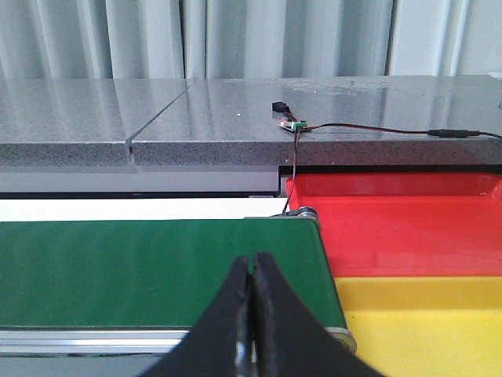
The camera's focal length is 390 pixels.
Question: To shove the yellow tray at (416, 326) toward the middle of the image, which side of it do you press on, right or left?
Answer: right

Question: Of the two upright gridlines in a rule-of-thirds overlay, which one, left or right, is more distant from the red tray at (391, 224)?
Answer: left

Question: If the robot grabbed at the view's centre and missed the red tray at (391, 224), which way should the next attempt move, left or right?
Answer: right

